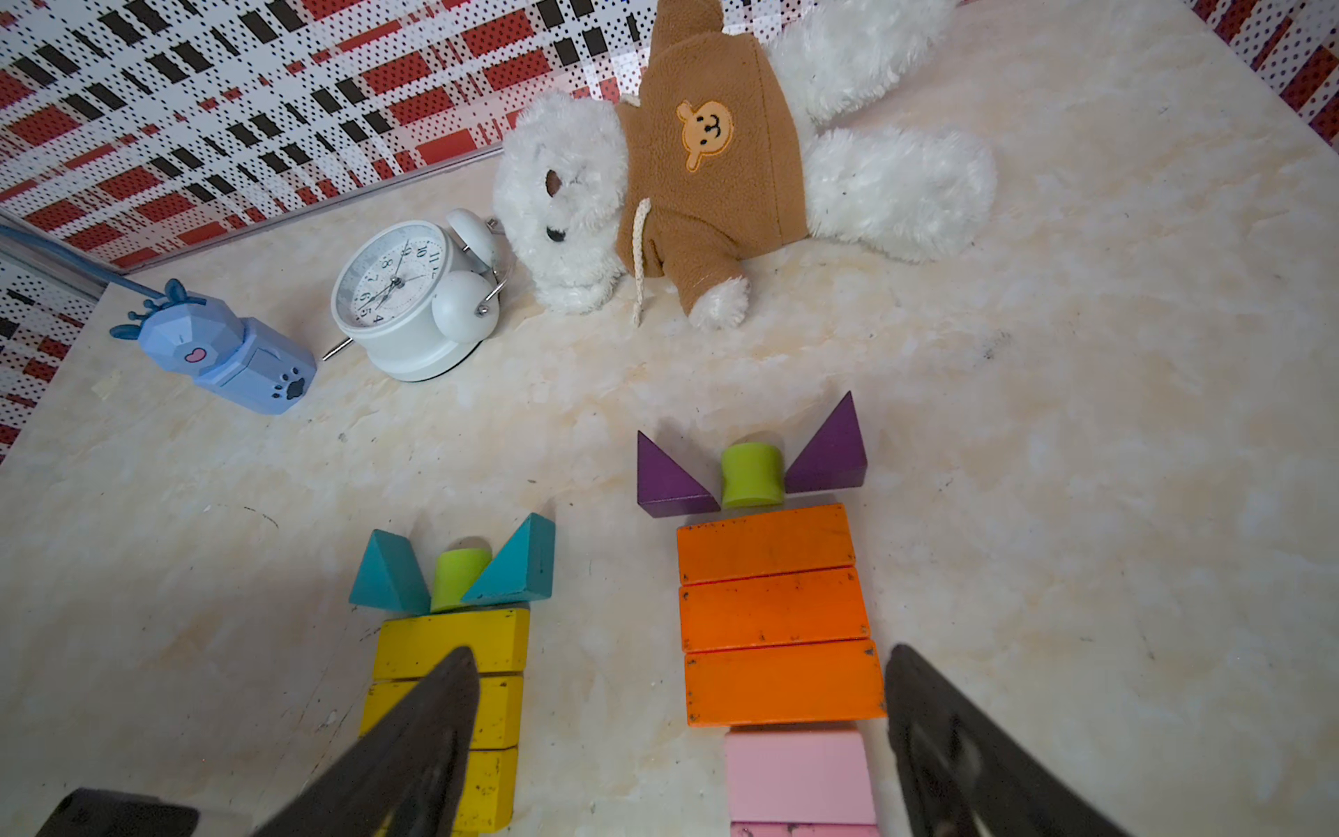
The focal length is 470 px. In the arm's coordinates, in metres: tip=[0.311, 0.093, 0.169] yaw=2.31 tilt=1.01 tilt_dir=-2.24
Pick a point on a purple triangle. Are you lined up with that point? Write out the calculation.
Purple triangle: at (671, 495)
Where the gripper would land if lowered vertically: (752, 694)
Offset right in the image ≈ -0.034 m
Offset up in the image ≈ 0.086 m
Image right, in the arm's axes = (cos(yaw), sin(yaw)) = (cos(2.31), sin(2.31)) = (-0.674, 0.739)
Image up, in the arm's axes = (-sin(yaw), cos(yaw)) = (-0.739, -0.674)
Move = offset right * image right + offset up * image up = -0.034 * (-0.674, 0.739) + 0.086 * (-0.739, -0.674) = (-0.041, -0.083) m
Goal = tip + move = (0.311, 0.093) + (-0.041, -0.083) = (0.270, 0.010) m
Length of the move = sqrt((-0.041)^2 + (-0.083)^2) = 0.093 m
Lined up (within 0.02 m)? 0.093 >= 0.02, so no
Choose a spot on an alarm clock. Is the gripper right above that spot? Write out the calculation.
Alarm clock: at (415, 286)
Where the gripper would land if lowered vertically: (752, 694)
Offset right in the image ≈ -0.230 m
Offset up in the image ≈ 0.249 m
Image right, in the arm's axes = (cos(yaw), sin(yaw)) = (cos(2.31), sin(2.31)) = (-0.674, 0.739)
Image up, in the arm's axes = (-sin(yaw), cos(yaw)) = (-0.739, -0.674)
Move = offset right * image right + offset up * image up = -0.230 * (-0.674, 0.739) + 0.249 * (-0.739, -0.674) = (-0.029, -0.338) m
Goal = tip + move = (0.311, 0.093) + (-0.029, -0.338) = (0.282, -0.245) m
Length of the move = sqrt((-0.029)^2 + (-0.338)^2) = 0.339 m
Lined up (within 0.02 m)? 0.339 >= 0.02, so no
